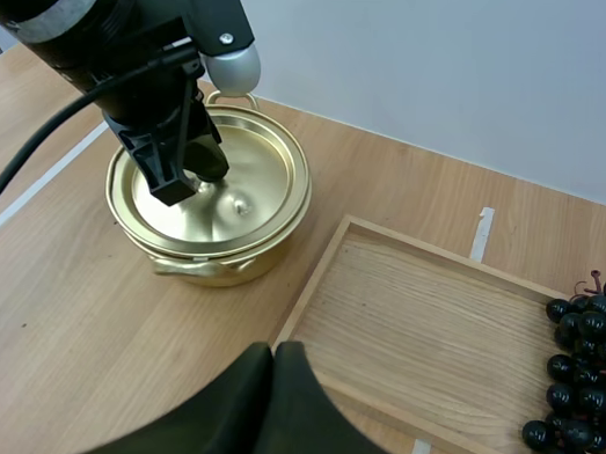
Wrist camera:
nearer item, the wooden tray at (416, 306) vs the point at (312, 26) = The wooden tray at (416, 306)
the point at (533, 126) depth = 17.3in
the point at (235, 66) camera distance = 9.9in
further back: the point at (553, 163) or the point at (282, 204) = The point at (553, 163)
